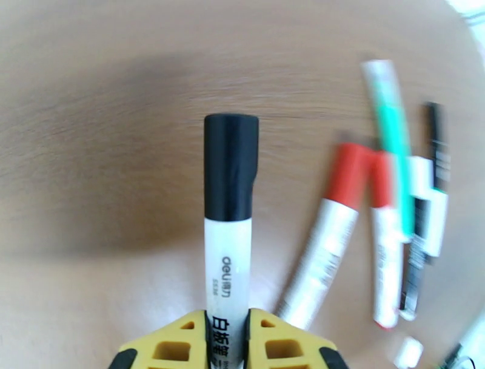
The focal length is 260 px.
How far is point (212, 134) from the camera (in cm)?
6.8
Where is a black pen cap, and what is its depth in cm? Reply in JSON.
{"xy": [230, 133], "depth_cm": 6.6}
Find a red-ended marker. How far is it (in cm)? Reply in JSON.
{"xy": [388, 246], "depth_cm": 14.7}
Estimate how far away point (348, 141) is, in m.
0.147
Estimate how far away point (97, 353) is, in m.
0.123
